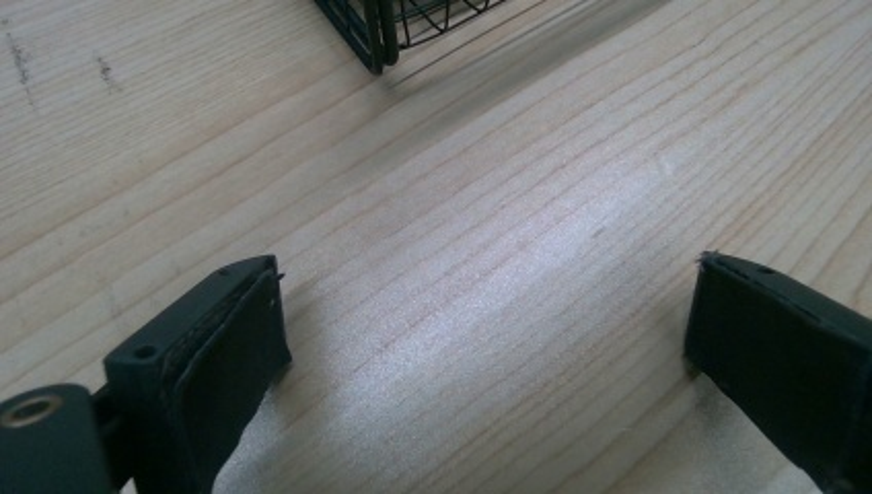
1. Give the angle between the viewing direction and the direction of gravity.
21 deg
